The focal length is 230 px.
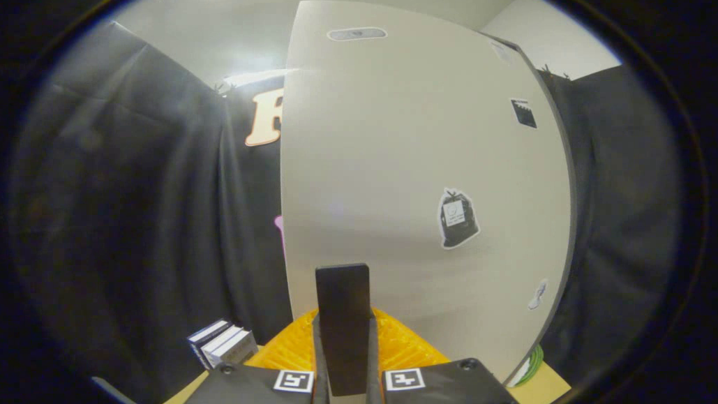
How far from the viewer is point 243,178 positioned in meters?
0.86

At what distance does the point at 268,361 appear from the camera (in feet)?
0.23

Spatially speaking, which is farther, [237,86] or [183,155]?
[237,86]

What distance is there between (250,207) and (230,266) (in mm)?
287

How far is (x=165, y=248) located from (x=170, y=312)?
0.859ft

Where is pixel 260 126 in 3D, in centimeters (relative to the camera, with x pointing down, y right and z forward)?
(-40.1, -43.9, 92.2)

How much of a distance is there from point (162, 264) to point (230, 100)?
91.2 centimetres

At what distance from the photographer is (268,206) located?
86.6 cm

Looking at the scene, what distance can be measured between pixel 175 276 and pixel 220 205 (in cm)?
37.2

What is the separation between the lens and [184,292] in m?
0.56

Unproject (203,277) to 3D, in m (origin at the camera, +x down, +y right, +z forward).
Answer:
(0.309, -0.574, 0.658)

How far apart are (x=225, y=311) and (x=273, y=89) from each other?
1.18 meters

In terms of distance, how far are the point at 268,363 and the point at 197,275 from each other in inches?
32.21

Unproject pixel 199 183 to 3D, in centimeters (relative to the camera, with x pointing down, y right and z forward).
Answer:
(-9.6, -61.1, 72.5)

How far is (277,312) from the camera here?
2.554 ft

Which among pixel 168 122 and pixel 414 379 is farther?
pixel 168 122

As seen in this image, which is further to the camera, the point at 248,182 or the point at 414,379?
the point at 248,182

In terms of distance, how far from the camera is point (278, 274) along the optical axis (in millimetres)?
820

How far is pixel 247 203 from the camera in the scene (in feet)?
2.80

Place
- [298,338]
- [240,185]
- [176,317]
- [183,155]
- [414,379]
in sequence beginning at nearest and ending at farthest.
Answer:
1. [414,379]
2. [298,338]
3. [176,317]
4. [183,155]
5. [240,185]

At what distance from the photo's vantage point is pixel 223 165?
2.712ft

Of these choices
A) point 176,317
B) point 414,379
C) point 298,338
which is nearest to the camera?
point 414,379

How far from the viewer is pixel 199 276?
2.118 ft
